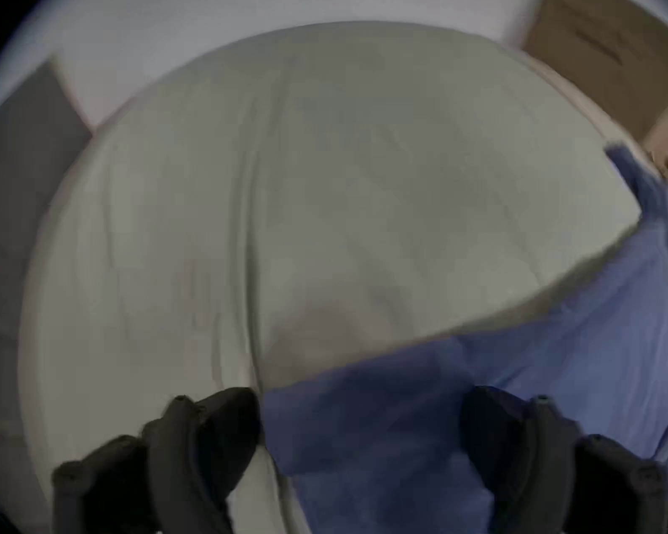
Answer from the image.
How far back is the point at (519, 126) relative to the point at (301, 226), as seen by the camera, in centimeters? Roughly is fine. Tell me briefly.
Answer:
Just about 4 cm.
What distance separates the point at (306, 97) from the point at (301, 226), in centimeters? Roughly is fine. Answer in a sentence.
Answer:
My estimate is 13 cm.
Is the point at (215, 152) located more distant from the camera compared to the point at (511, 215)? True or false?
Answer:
True
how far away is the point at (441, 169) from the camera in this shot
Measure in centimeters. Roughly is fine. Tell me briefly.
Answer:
Estimated at 12 cm.
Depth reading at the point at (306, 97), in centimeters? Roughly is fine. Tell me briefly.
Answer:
16 cm, roughly.
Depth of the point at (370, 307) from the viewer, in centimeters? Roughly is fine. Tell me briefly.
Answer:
About 9 cm.
